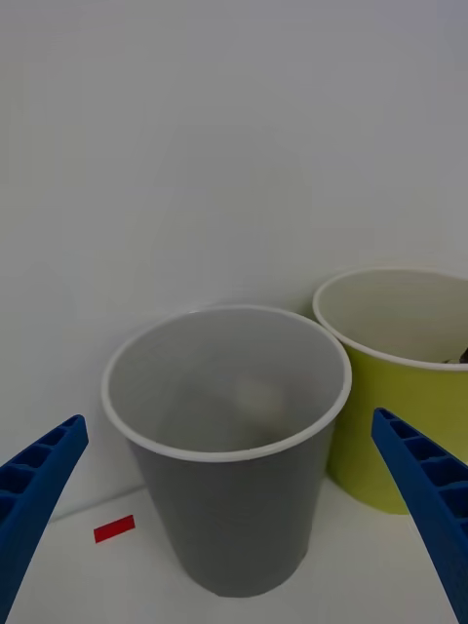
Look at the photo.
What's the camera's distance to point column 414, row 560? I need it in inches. approximately 15.4 inches
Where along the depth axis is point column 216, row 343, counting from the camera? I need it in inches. approximately 16.9 inches
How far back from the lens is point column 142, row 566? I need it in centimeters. approximately 40.8 centimeters
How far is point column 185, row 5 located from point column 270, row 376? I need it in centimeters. approximately 35.5 centimeters
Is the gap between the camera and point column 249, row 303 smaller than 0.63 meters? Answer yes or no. yes
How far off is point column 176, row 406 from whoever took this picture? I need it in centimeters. approximately 42.3 centimeters
